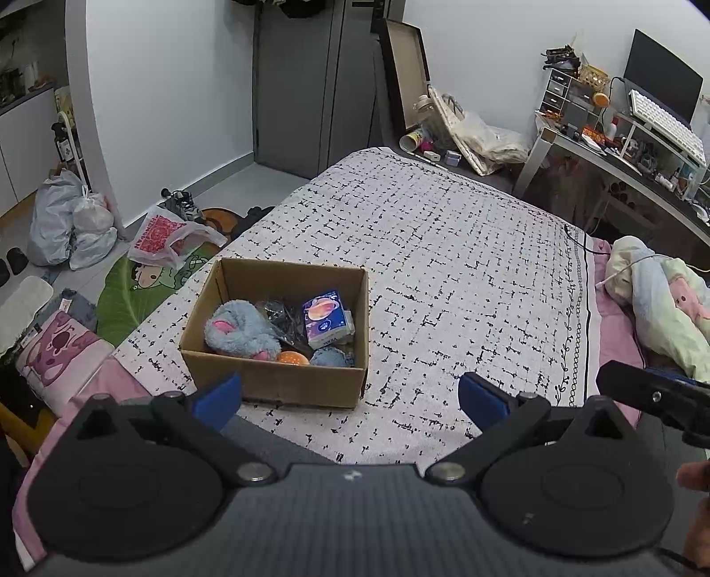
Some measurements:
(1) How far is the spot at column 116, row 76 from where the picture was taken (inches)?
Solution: 29.8 inches from the camera.
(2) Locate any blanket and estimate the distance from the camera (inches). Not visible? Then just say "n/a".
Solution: column 466, row 275, 21.4 inches
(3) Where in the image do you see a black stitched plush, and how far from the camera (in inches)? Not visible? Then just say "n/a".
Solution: n/a
